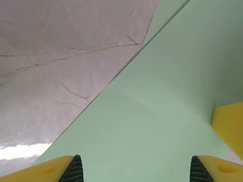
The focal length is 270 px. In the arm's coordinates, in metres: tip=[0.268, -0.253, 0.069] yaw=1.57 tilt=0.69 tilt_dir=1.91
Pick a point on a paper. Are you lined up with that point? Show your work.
Paper: pixel (192, 75)
Spot straight below the gripper: (70, 120)
Error right in the picture ≈ 0.087 m
Error up in the picture ≈ 0.009 m
Picture right, in the arm's axes = (cos(yaw), sin(yaw)) = (cos(1.57), sin(1.57)) = (0.001, 1.000)
Picture up, in the arm's axes = (-sin(yaw), cos(yaw)) = (-1.000, 0.001)
Move = error right × picture right + error up × picture up = 0.087 × (0.001, 1.000) + 0.009 × (-1.000, 0.001) = (-0.009, 0.087) m
New position = tip + move = (0.268, -0.253) + (-0.009, 0.087) = (0.259, -0.166) m
Distance to move = √((-0.009)² + 0.087²) = 0.087 m
Lined up (within 0.02 m)? 0.087 ≥ 0.02, so no
